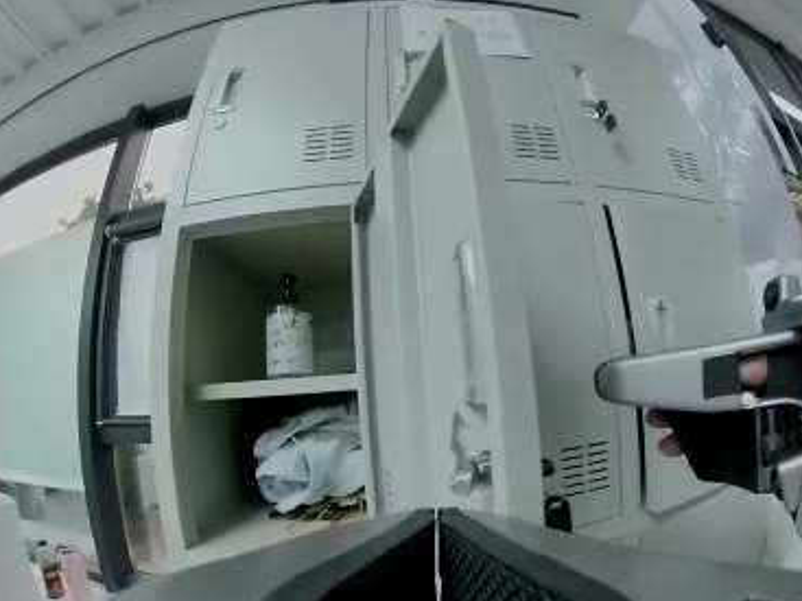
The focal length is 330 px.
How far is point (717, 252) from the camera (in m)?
0.435
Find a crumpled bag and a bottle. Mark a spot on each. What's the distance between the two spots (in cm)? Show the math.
Crumpled bag: at (309, 455), depth ≈ 44.7 cm
Bottle: at (291, 326), depth ≈ 47.1 cm
Gap in the image plane ≈ 19.1 cm
Depth gap = 47.1 − 44.7 = 2.4 cm
Straight-line distance = √(gap in the image plane² + depth gap²) = √(19.1² + 2.4²) = 19.3 cm
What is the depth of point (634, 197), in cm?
43.0
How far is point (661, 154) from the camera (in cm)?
45.0
